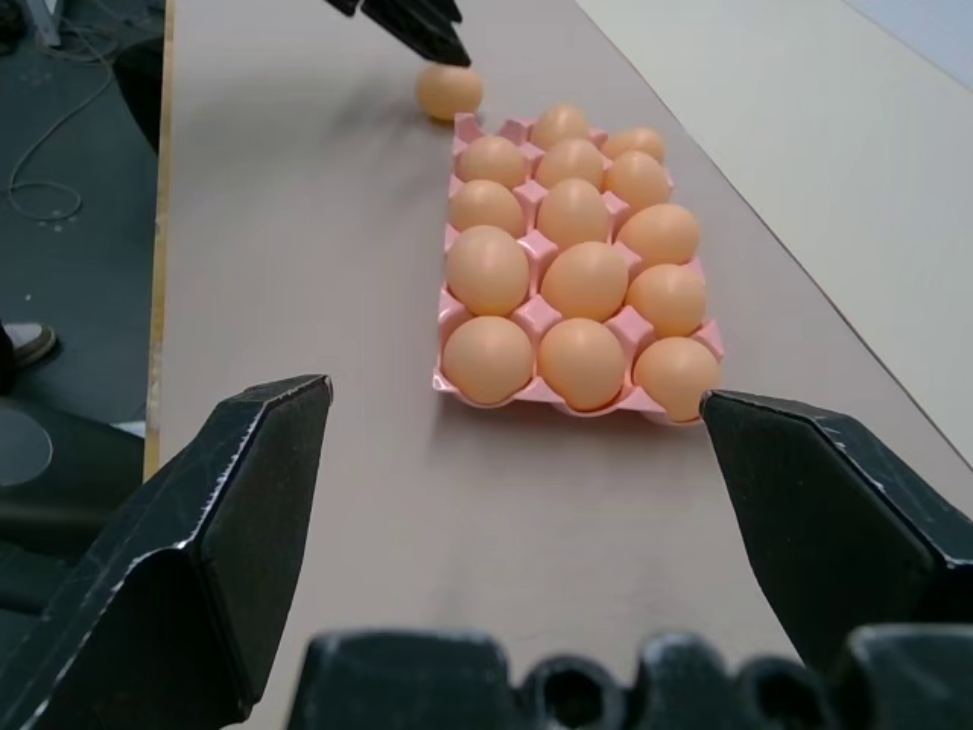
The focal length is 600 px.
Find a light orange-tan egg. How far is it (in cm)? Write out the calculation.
Location: (583, 365)
Opposite edges: (550, 329), (616, 395)
Span in the image = √((616 − 550)² + (395 − 329)²) = 93 px
Real span ≈ 4.1 cm
Depth = focal length × real span ÷ span in the image = 600 × 4.1 ÷ 93 = 26.5 cm
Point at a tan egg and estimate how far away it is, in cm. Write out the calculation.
Location: (677, 368)
Opposite edges: (655, 399), (706, 348)
Span in the image = √((706 − 655)² + (399 − 348)²) = 72 px
Real span ≈ 3.3 cm
Depth = focal length × real span ÷ span in the image = 600 × 3.3 ÷ 72 = 27.5 cm
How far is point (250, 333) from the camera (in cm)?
29.6
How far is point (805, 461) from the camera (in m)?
0.075
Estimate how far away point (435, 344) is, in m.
0.309
